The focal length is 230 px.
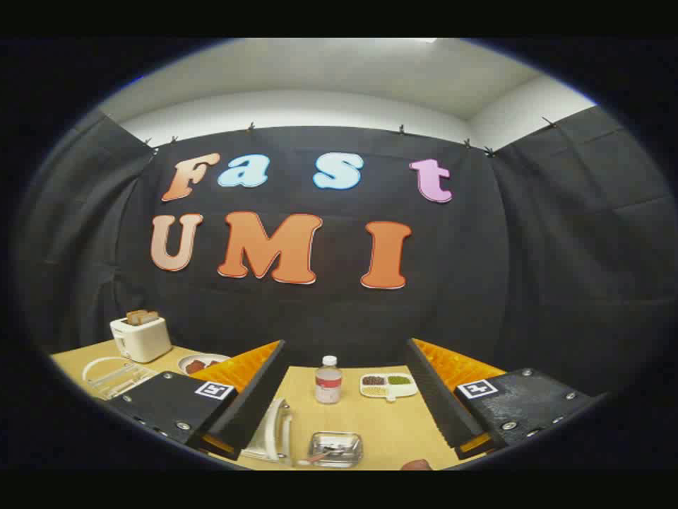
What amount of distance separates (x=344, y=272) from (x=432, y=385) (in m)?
0.645

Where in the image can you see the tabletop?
(378, 431)

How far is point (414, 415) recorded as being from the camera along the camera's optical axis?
37.5cm

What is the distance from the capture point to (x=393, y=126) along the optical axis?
0.962 m

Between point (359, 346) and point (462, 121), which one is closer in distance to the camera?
point (359, 346)

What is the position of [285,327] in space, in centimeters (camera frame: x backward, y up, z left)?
(-68.4, -26.9, 17.2)

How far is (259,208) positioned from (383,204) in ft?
1.398

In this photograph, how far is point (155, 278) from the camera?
2.168ft

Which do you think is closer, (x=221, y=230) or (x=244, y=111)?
(x=221, y=230)

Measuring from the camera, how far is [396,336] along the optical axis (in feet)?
2.340

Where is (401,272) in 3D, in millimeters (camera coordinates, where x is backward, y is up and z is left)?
(-742, -69, -209)

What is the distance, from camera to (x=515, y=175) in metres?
0.690

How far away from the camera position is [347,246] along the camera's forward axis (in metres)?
0.737

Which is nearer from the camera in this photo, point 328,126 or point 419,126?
point 328,126

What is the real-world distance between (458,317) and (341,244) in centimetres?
52.2

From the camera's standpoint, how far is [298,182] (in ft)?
2.475

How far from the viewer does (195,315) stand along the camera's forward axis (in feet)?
2.152

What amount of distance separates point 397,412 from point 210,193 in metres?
0.986
